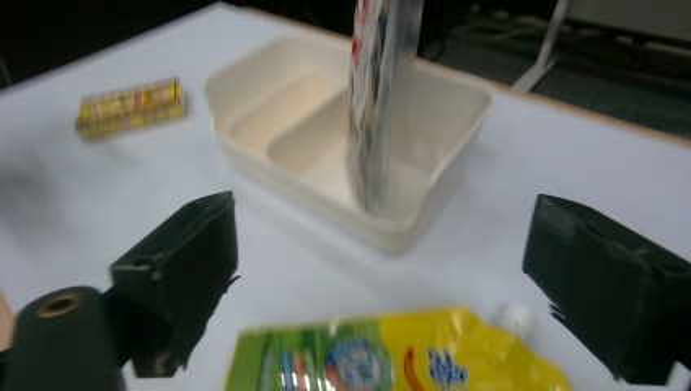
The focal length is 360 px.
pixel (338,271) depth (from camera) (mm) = 284
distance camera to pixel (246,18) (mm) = 643
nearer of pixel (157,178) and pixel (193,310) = pixel (193,310)
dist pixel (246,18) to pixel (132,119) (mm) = 329
